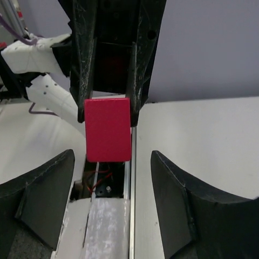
From the lens, the red block at 108,129 is about 14.1 centimetres away.
Seen from the camera, the surface at 196,52 lies at a depth of 65.5 centimetres.
In this image, the depth of the surface at 137,113 is roughly 15.7 centimetres.
The scene depth at the surface at 11,93 is 49.7 centimetres.
